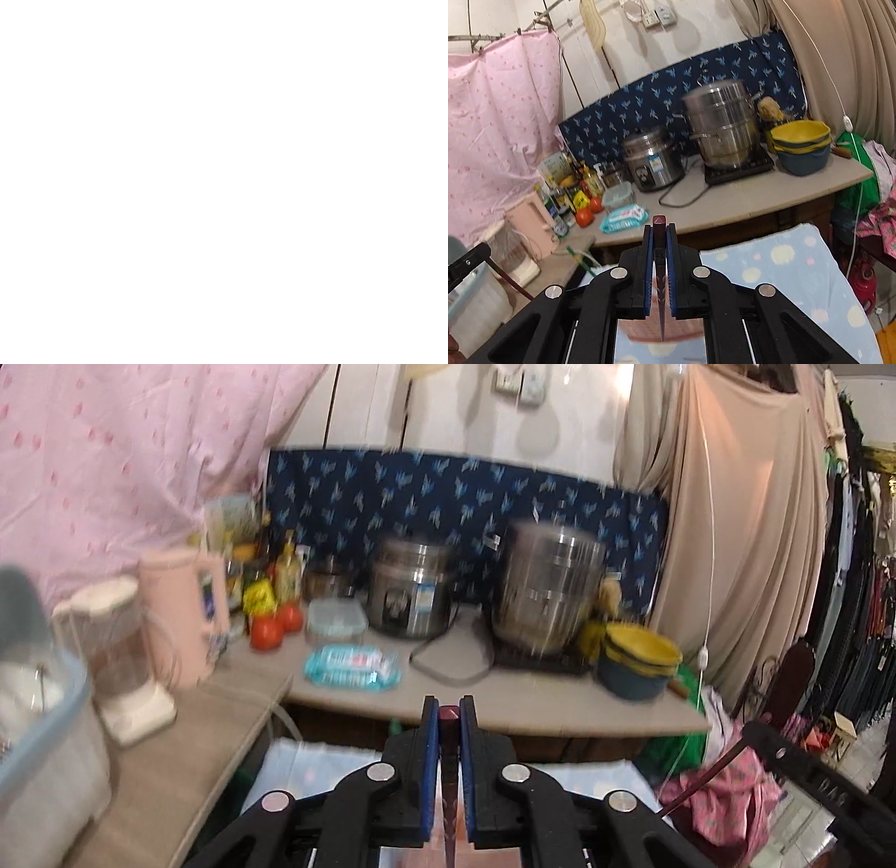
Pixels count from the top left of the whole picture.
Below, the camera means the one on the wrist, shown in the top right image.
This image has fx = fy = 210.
At what distance from the camera does the pink basket at pixel (683, 327) appear?
=> 31.7 cm.
I need to know: is the surface at (542, 185) nearer the camera than the light blue spotted cloth at pixel (788, 278) is? Reply YES or NO.
=> NO.
Not the pixel distance, the real one: how far is the light blue spotted cloth at pixel (788, 278) from the pink basket at pixel (683, 327)?
=> 24.8 cm.
Please tell me the depth of the surface at (519, 166) as seen from the camera.
=> 89.9 cm.
Distance from camera: which is greater, the surface at (531, 264) or the surface at (684, 81)?
=> The surface at (684, 81).
